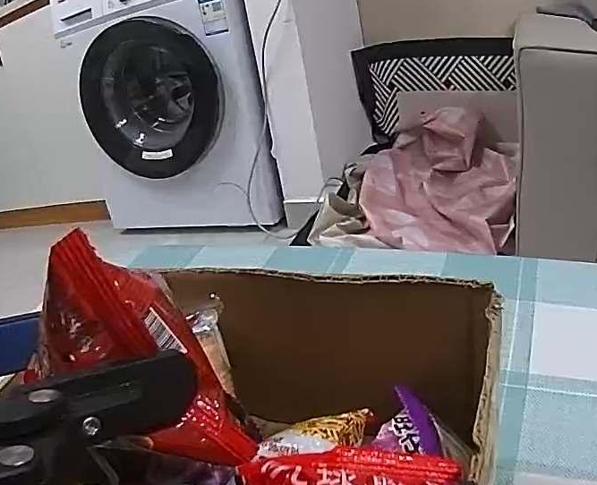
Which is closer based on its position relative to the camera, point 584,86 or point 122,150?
point 584,86

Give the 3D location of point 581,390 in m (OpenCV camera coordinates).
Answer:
(0.167, 0.081, 0.284)

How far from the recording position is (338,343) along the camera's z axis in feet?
0.802

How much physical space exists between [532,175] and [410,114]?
96.4 centimetres

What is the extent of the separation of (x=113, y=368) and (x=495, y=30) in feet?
6.558

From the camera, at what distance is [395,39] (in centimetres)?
196.2

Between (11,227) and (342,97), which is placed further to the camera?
(11,227)

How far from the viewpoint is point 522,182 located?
3.660 feet

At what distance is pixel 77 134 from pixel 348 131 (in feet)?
3.416

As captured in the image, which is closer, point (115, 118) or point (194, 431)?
point (194, 431)

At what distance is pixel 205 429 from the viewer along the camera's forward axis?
15.4 cm

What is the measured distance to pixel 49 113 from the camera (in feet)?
6.628

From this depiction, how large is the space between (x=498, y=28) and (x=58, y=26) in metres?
1.496

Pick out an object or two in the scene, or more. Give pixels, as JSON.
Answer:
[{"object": "box", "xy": [485, 367]}]

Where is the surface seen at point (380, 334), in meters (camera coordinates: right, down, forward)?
(0.036, 0.039, 0.233)

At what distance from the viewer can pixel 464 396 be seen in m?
0.234

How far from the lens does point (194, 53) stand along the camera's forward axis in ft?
4.852

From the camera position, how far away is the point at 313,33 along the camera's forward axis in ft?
5.015
